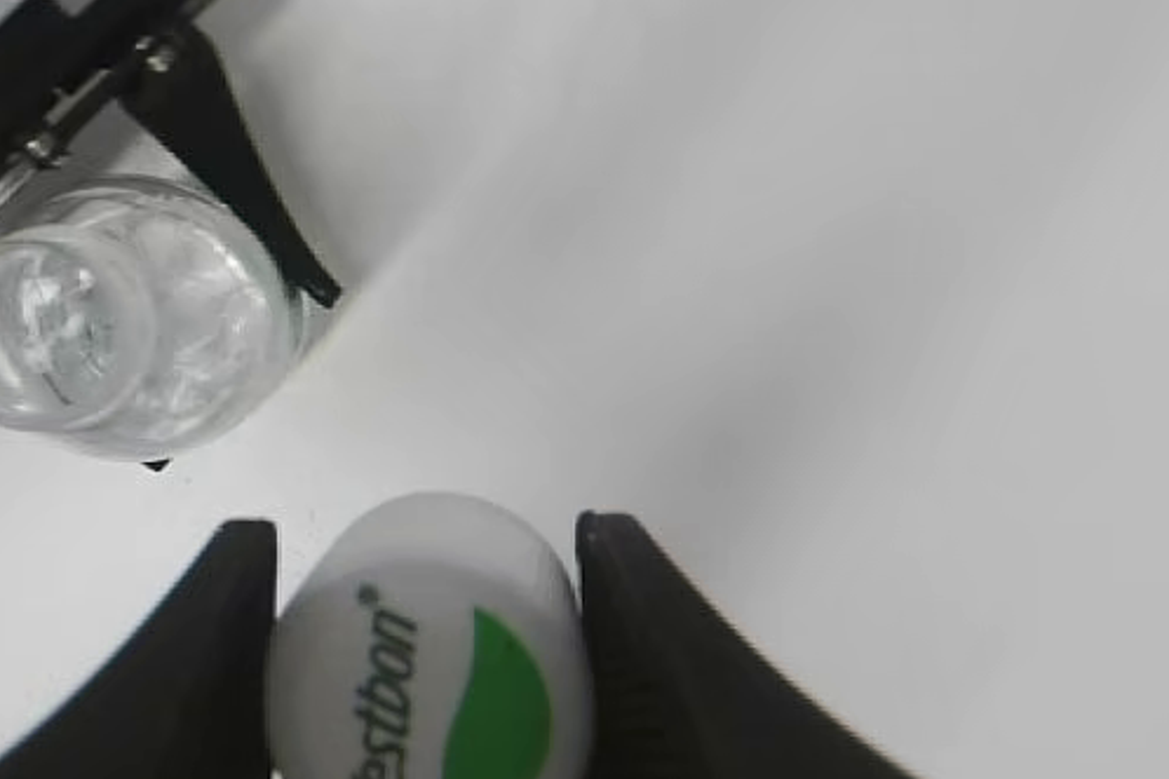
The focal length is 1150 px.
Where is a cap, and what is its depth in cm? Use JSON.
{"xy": [430, 679], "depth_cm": 9.9}
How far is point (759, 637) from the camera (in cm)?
35.1
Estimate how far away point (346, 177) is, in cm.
33.4
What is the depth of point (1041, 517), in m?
0.349
